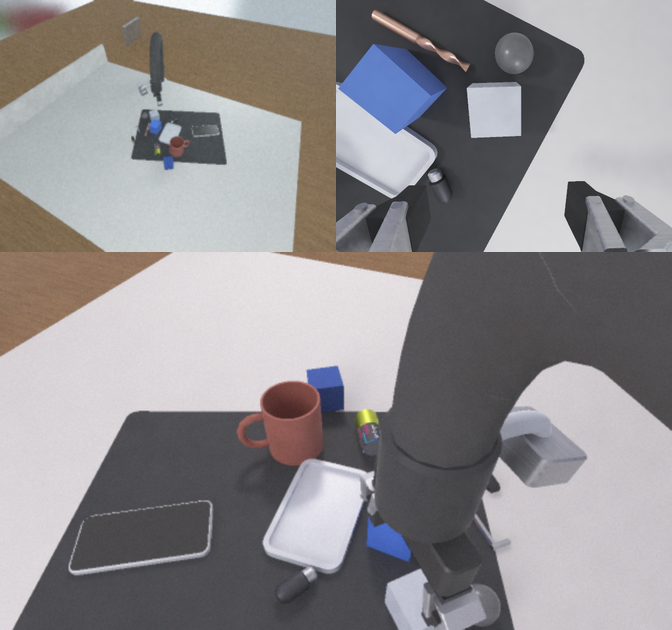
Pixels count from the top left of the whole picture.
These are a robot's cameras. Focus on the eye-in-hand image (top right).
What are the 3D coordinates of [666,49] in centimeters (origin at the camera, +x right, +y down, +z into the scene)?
(18.9, -8.9, 21.9)

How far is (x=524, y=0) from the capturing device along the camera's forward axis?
197 millimetres

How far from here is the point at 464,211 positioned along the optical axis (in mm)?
278

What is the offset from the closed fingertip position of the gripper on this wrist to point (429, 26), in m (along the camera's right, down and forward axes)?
(-0.076, -0.148, 0.095)

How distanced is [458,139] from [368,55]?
12.7 centimetres

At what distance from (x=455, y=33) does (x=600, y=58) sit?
0.166 m

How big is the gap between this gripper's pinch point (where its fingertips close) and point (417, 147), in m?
0.173

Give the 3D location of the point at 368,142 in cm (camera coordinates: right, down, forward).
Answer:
(-16.9, 2.1, 23.5)

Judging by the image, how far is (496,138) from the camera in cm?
24.4

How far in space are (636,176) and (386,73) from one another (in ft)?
1.092

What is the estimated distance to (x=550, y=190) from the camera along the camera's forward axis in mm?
273

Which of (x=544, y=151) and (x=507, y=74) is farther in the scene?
(x=544, y=151)

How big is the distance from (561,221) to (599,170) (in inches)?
3.94

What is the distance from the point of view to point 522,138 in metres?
0.246

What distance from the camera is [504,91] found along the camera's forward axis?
0.180 meters

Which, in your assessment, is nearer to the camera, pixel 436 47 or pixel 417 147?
pixel 436 47

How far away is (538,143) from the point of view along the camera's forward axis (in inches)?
9.79

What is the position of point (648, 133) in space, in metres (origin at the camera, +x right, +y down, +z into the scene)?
(0.193, 0.010, 0.252)

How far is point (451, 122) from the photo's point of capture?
0.235m

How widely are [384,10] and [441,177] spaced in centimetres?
19.6

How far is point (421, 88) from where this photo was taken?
0.163 m

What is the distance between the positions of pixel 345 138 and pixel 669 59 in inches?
15.85

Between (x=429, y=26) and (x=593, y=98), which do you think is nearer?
(x=429, y=26)

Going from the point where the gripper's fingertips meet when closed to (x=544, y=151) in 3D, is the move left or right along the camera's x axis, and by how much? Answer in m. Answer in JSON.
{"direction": "right", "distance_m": 0.058}
